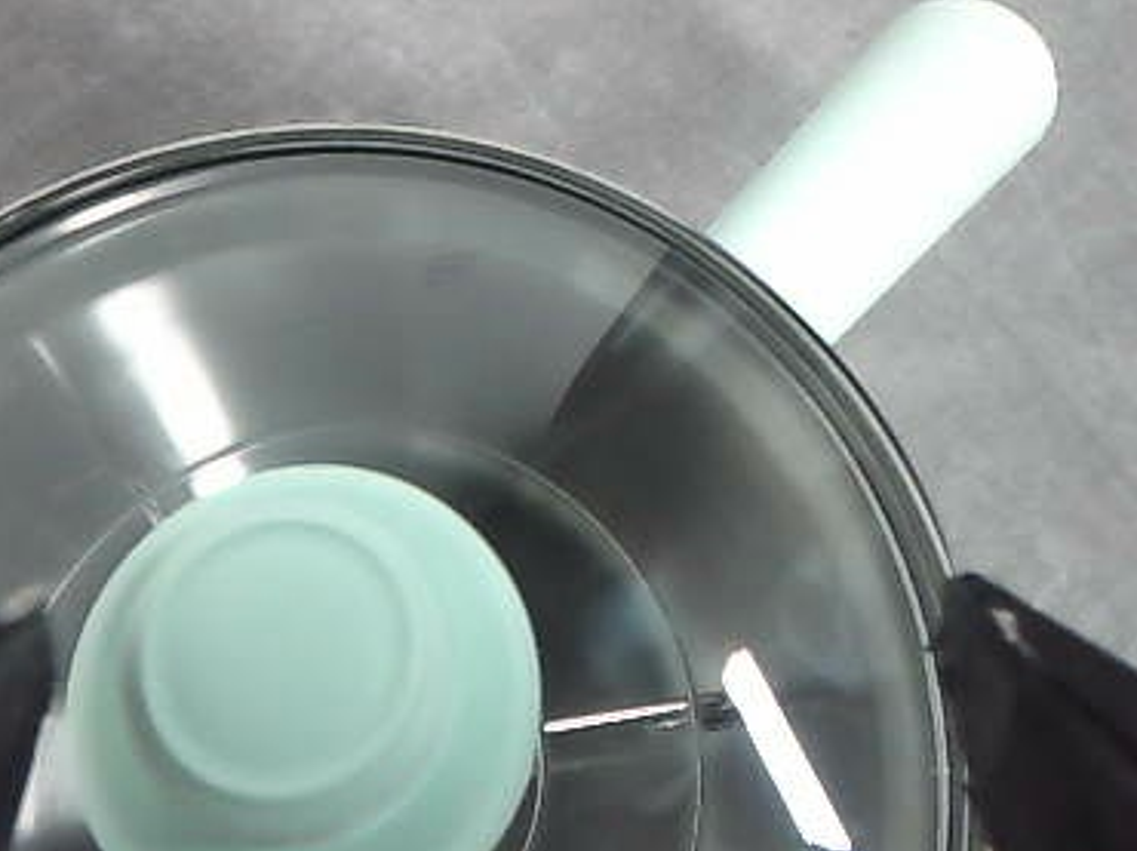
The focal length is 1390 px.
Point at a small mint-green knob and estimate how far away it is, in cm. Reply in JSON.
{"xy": [302, 689], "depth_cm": 12.7}
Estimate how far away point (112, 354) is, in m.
0.189
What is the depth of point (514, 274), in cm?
19.0
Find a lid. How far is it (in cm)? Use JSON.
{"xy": [447, 317], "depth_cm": 19.2}
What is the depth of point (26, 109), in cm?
35.9
